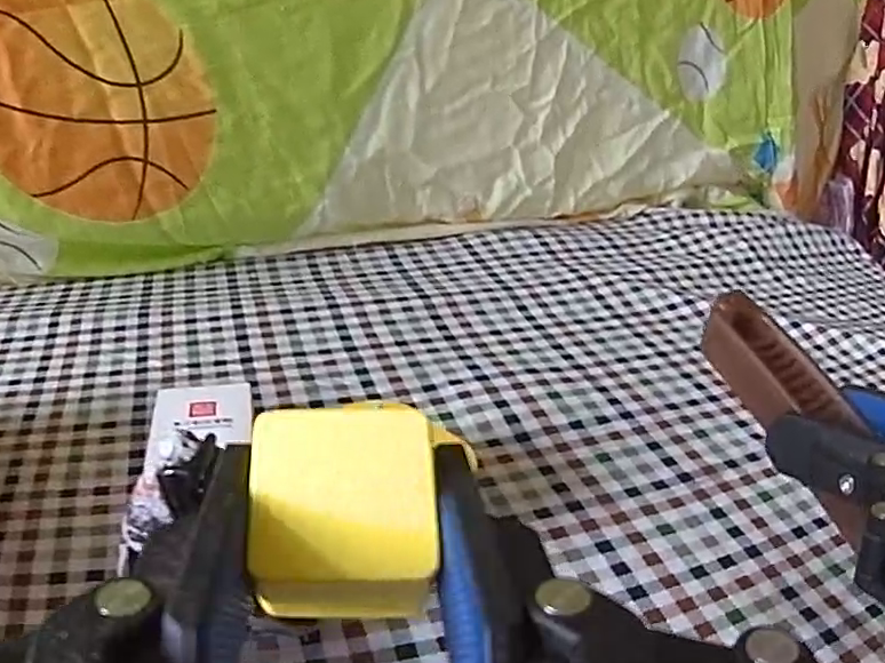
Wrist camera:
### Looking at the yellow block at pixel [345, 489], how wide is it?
Approximately 2.8cm.

